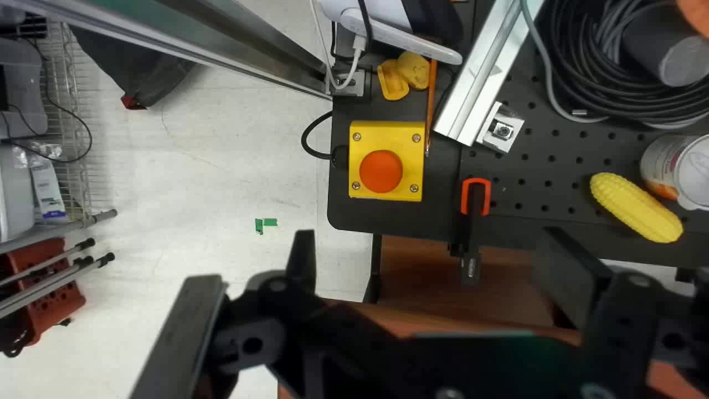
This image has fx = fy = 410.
- How distant is the spot at pixel x=570, y=205 from the stop button seen at x=381, y=171? [centimetres]
= 19.7
- How far off is the spot at pixel x=88, y=83 from whoever took this picture? [centimetres]
= 128.4
- What's the range from the camera to the stop button seen at x=381, y=171? [centimetres]
= 35.5
- Let me know the depth of the spot at pixel x=283, y=165. [centimetres]
= 122.0
- Depth estimate for the spot at pixel x=623, y=165, please. [centimetres]
= 38.7
- Along the viewing direction, how far away is the spot at pixel x=586, y=123? [centimetres]
= 38.8
- Camera-to-spot at pixel x=570, y=205 range? [centimetres]
= 40.2
- Is distance camera to the spot at pixel x=517, y=77 smaller than 90 centimetres? Reply YES or NO.
= YES.
